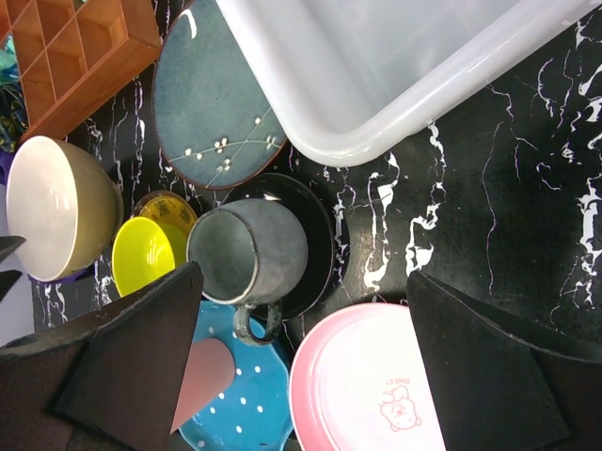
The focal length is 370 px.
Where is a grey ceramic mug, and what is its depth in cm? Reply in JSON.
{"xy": [241, 253], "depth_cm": 38.2}
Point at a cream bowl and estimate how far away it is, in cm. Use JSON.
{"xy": [63, 202], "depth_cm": 52.2}
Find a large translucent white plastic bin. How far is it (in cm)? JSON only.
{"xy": [356, 74], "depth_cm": 32.2}
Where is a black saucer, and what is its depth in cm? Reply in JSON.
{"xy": [280, 188], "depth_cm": 35.7}
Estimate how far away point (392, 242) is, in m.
0.322
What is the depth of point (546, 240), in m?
0.264
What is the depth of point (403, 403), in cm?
31.9
